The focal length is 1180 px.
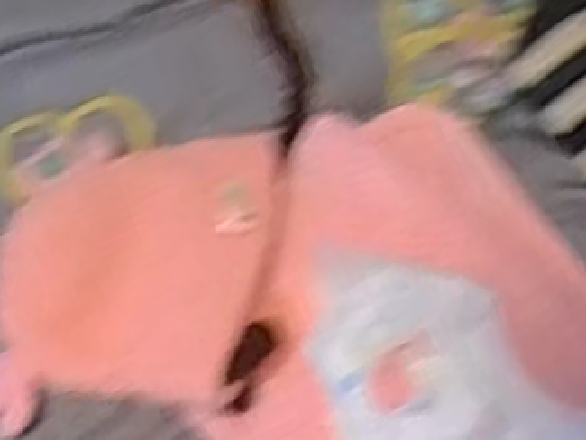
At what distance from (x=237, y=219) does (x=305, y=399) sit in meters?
0.098

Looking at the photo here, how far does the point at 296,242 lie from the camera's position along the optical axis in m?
0.620

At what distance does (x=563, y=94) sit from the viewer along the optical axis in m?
0.631

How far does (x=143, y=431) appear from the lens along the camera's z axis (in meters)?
0.618

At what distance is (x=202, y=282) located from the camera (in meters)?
0.600

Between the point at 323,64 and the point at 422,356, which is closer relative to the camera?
the point at 422,356

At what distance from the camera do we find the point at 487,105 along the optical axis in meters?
0.655

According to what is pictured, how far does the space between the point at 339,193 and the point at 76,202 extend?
0.465 feet

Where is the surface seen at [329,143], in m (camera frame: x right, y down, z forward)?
(0.018, -0.040, 0.639)

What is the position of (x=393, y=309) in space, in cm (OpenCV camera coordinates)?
(4.8, 4.3, 57.2)

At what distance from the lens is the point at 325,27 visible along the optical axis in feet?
2.224

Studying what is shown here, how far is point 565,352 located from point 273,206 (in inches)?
6.43

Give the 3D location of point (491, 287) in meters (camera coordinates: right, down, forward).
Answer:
(0.097, 0.034, 0.599)

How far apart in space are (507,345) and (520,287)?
0.031m

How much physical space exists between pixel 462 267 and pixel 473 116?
0.099 meters

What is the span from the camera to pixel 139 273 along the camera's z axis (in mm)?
612

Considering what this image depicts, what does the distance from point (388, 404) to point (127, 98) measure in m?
0.236

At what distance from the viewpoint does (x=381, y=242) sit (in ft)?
2.011

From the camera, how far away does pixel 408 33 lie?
2.203ft
